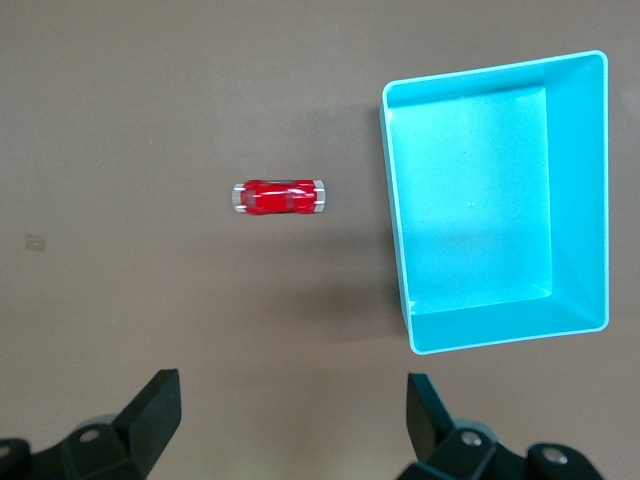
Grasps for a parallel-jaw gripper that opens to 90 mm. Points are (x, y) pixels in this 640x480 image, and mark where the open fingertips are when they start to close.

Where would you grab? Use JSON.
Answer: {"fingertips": [[276, 175], [278, 219]]}

